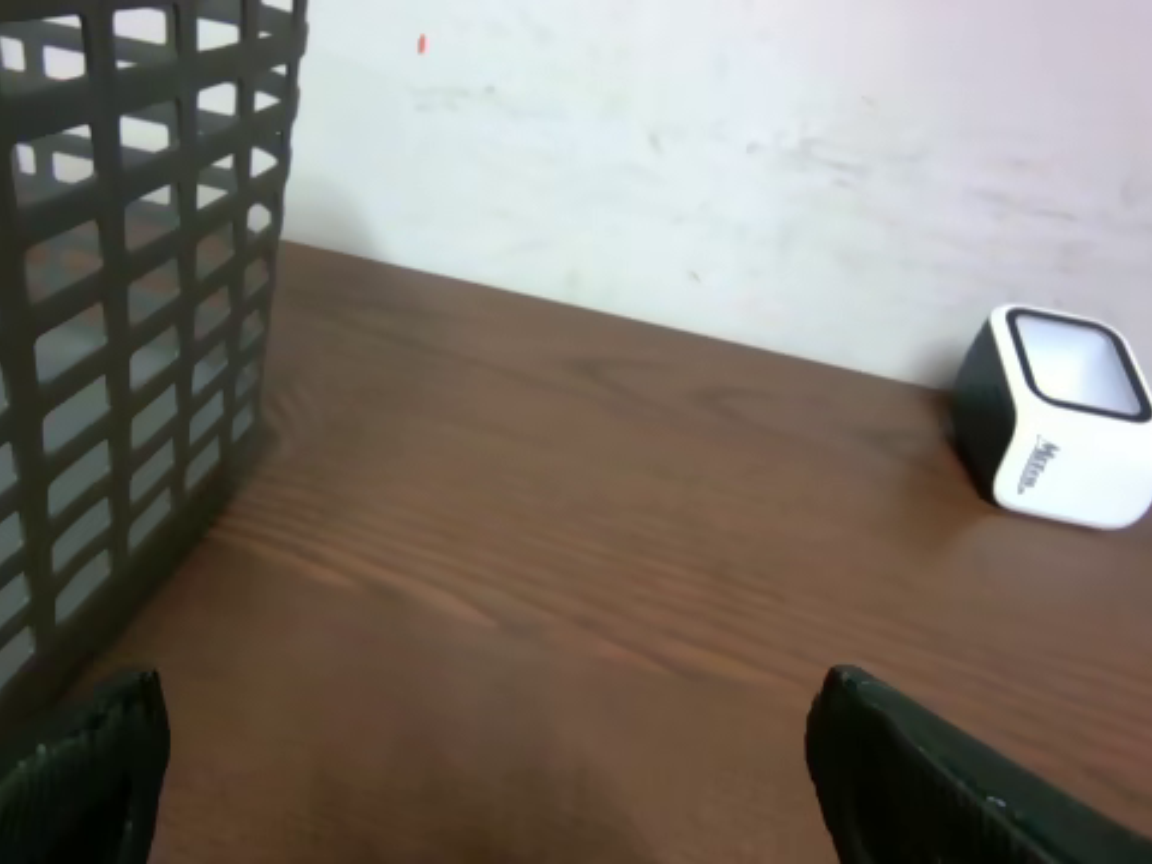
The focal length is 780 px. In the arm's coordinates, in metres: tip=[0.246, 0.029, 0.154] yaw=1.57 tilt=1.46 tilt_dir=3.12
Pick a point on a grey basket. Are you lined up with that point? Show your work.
Grey basket: pixel (1, 166)
Spot straight below the gripper: below the picture
Offset right in the picture ≈ -0.104 m
Offset up in the picture ≈ 0.100 m
Picture right, in the arm's axes = (cos(yaw), sin(yaw)) = (cos(1.57), sin(1.57)) = (0.001, 1.000)
Picture up, in the arm's axes = (-sin(yaw), cos(yaw)) = (-1.000, 0.001)
Move = offset right · picture right + offset up · picture up = -0.104 · (0.001, 1.000) + 0.100 · (-1.000, 0.001) = (-0.100, -0.104) m
New position = tip + move = (0.246, 0.029) + (-0.100, -0.104) = (0.146, -0.075) m
Distance to move = √((-0.100)² + (-0.104)²) = 0.144 m
Lined up (within 0.02 m)? 0.144 ≥ 0.02, so no
